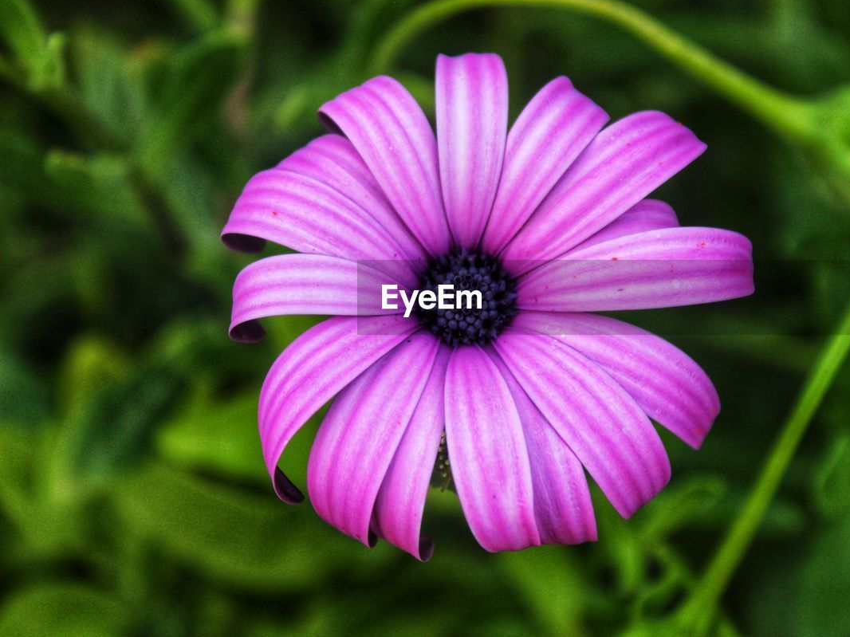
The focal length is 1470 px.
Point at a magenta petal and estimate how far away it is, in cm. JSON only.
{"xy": [644, 272], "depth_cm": 17.1}
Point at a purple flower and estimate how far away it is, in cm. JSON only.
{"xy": [500, 352], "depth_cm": 17.6}
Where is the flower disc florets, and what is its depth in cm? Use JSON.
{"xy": [469, 314], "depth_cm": 18.0}
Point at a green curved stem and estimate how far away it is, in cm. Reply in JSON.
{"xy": [622, 17], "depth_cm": 22.4}
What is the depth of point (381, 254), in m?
0.18
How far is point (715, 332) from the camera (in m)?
0.28
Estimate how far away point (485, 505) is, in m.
0.16
